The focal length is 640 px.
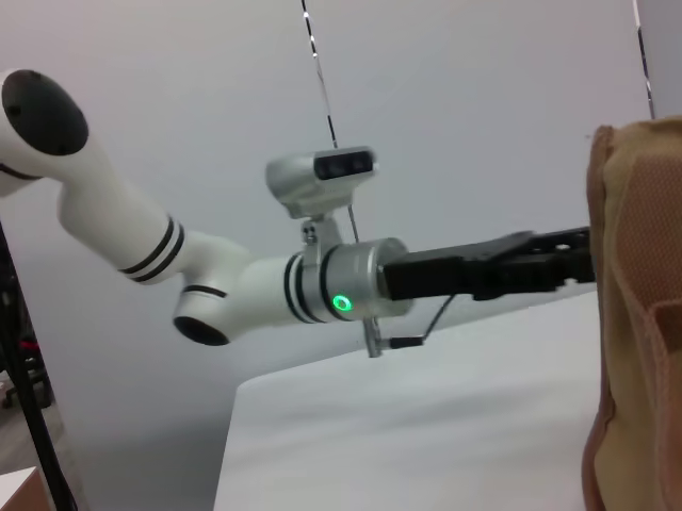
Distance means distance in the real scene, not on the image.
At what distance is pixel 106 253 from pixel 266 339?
1.041ft

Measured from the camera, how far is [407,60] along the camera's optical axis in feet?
2.65

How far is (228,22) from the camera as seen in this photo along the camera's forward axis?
2.556 feet

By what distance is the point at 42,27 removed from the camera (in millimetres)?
759

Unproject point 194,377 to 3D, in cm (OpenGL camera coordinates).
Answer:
(-20.0, -15.7, -84.1)

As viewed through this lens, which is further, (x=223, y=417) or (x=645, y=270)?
(x=223, y=417)

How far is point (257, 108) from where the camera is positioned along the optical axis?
800 mm

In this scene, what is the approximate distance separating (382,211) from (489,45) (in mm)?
246

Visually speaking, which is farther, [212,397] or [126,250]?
[212,397]

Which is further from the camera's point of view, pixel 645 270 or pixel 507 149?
pixel 507 149

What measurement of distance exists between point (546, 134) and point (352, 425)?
17.98 inches

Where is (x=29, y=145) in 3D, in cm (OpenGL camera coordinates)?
(-23.7, 8.3, -48.4)

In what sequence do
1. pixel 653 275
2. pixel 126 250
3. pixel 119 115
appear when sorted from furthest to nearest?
1. pixel 119 115
2. pixel 126 250
3. pixel 653 275

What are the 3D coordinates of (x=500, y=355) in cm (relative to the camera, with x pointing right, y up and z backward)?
(17.2, -11.1, -73.4)

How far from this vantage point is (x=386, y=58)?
80.3 centimetres

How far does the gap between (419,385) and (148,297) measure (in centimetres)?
36.0

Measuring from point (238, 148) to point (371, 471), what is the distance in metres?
0.44

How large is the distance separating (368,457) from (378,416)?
0.251 ft

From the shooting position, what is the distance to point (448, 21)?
803mm

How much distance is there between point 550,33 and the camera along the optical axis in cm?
81.9

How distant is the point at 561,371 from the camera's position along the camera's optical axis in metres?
0.66

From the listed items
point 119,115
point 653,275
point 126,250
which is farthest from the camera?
point 119,115

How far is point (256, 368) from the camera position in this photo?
0.85 meters
